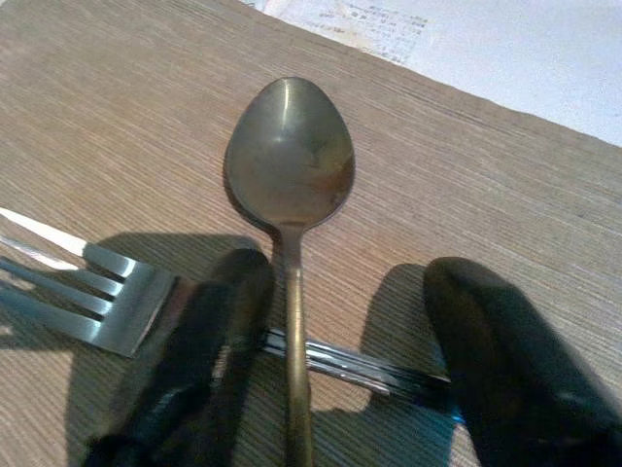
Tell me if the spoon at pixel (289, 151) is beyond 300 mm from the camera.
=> No
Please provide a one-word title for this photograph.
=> Cutlery
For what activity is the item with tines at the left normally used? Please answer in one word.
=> Eating
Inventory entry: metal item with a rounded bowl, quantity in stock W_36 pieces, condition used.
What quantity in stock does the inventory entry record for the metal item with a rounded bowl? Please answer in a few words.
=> W_36 pieces
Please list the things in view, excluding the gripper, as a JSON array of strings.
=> ["spoon", "fork", "white paper with faint print", "brown striped surface"]
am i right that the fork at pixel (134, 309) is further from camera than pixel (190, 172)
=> No
